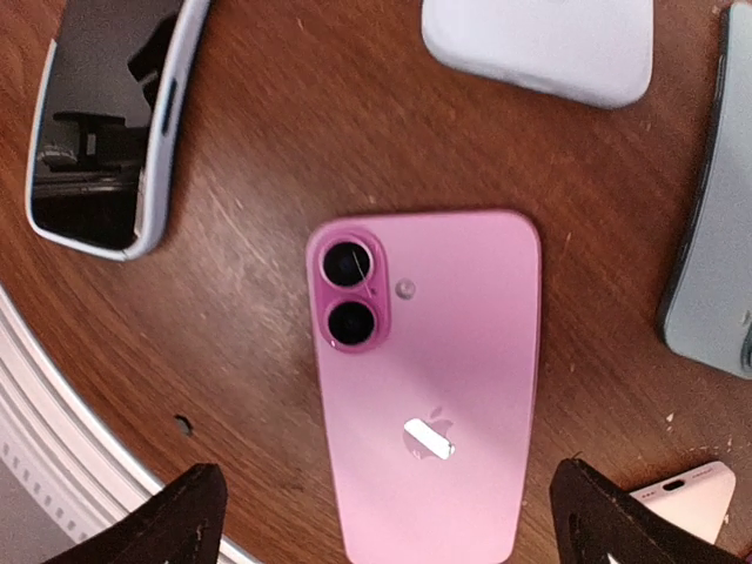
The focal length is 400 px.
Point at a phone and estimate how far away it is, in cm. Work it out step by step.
Position in the image: (427, 300)
Edge pixels: (321, 387), (535, 387)
Size in pixels = 535 - 321 = 214 px
Physical size ≈ 6.9 cm
Distance from the camera = focal length · physical size / size in pixels = 400 · 6.9 / 214 = 12.9 cm
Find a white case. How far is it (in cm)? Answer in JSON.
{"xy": [578, 49], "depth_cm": 9.6}
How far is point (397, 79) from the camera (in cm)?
11.3
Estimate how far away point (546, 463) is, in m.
0.132
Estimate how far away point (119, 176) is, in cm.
11.5
